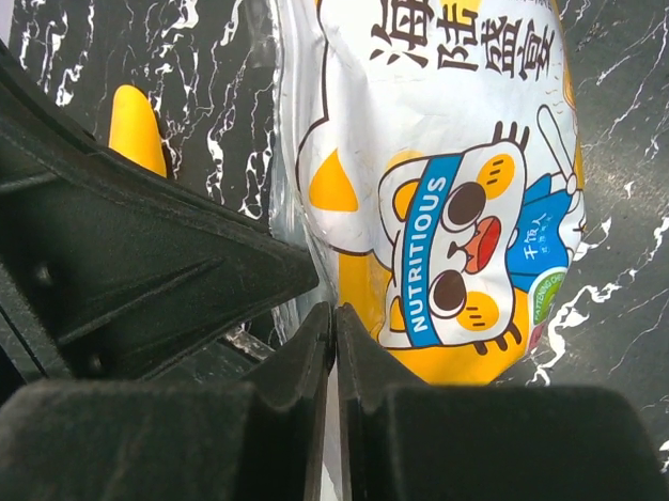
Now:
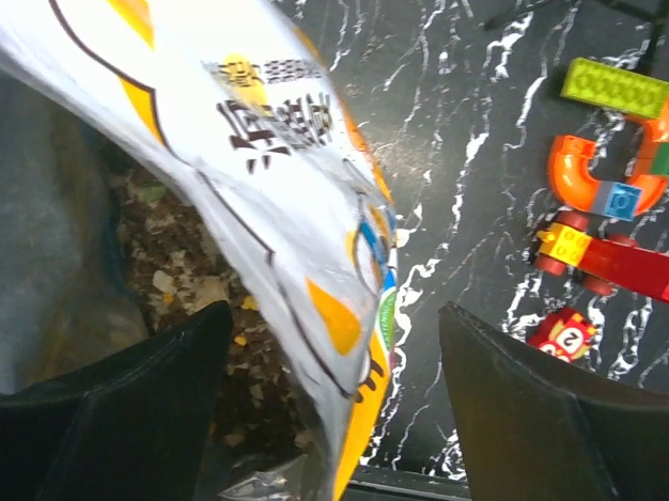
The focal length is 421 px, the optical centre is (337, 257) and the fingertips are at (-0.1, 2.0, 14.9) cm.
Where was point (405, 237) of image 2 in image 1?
[582, 251]
